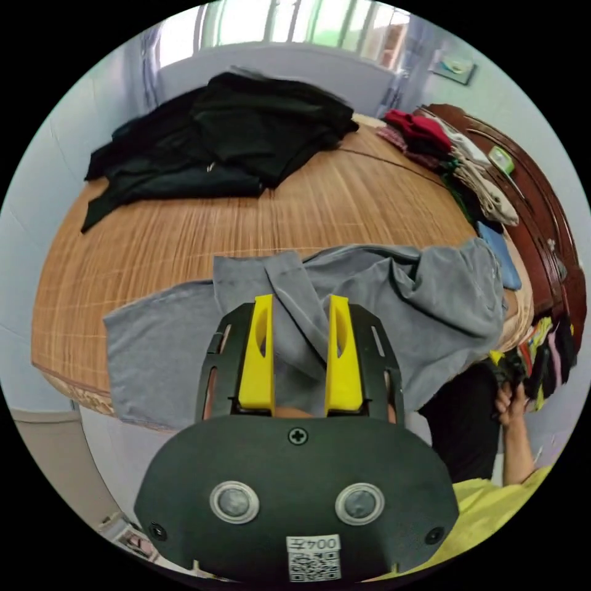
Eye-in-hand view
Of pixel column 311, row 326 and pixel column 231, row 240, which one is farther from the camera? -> pixel column 231, row 240
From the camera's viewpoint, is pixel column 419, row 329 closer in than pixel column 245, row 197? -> yes
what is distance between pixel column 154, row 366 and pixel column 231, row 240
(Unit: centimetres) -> approximately 31.8 cm
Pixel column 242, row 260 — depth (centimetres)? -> approximately 35.5 cm
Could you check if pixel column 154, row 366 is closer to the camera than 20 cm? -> no
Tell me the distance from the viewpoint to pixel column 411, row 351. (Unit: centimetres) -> approximately 33.5 cm
